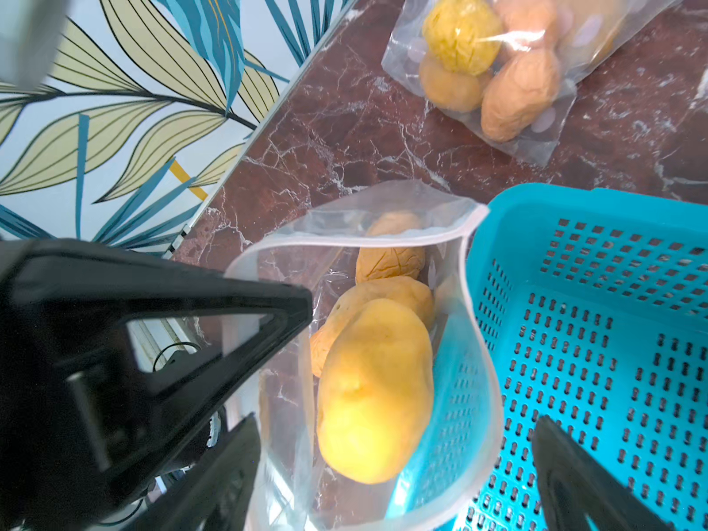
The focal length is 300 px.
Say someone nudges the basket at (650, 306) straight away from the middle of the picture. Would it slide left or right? Right.
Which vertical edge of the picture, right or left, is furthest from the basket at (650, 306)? Left.
